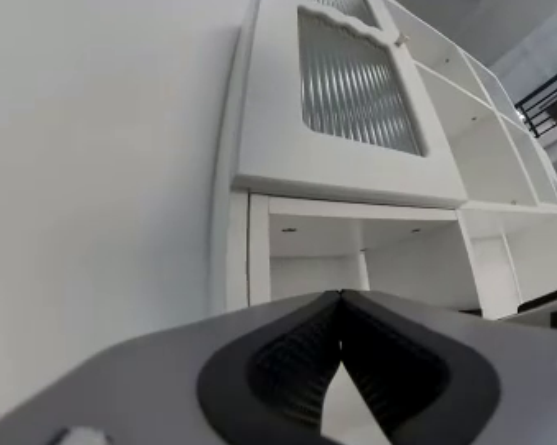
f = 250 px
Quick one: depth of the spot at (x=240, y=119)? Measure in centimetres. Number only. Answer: 19.5
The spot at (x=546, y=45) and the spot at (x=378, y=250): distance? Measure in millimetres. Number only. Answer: 6452
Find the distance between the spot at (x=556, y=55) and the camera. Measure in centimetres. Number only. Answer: 227.0
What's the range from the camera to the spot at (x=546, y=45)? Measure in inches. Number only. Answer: 88.9
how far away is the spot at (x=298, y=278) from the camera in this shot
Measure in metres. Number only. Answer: 0.443
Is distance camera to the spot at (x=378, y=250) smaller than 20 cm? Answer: no
